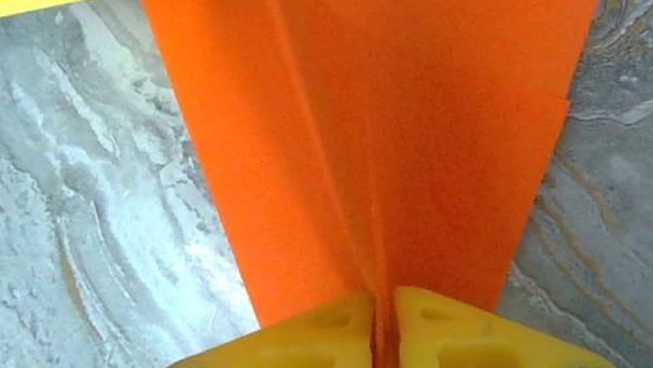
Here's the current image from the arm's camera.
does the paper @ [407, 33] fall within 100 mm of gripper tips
yes
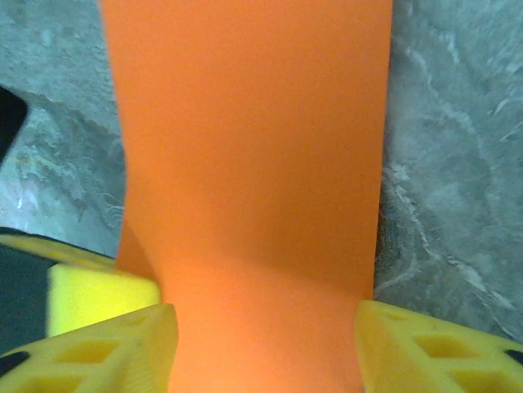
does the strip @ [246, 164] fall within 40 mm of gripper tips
no
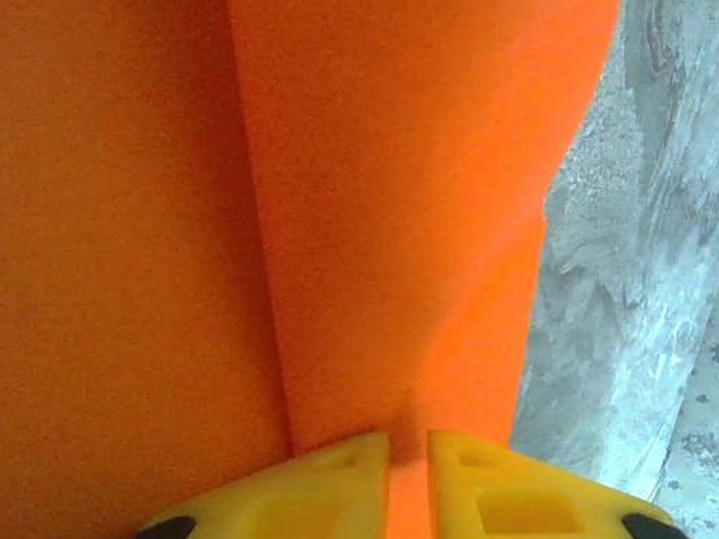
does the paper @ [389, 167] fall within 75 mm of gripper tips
yes
